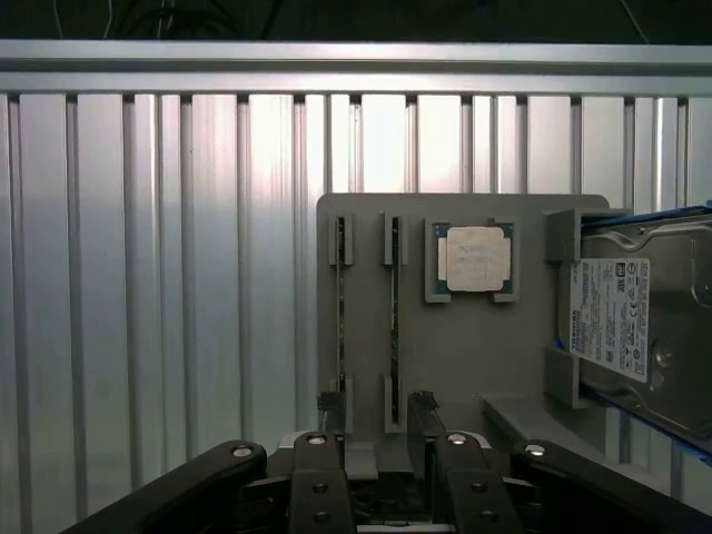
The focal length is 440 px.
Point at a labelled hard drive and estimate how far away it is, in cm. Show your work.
Pixel: (636, 323)
Edges: (635, 217), (635, 415)
Size in the image = 415 - 217 = 198 px
Physical size ~ 10.4 cm
Depth = focal length * physical size / size in the image = 440 * 10.4 / 198 = 23.1 cm
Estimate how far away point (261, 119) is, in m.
0.309
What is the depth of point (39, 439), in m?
0.309
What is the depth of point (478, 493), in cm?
8.4
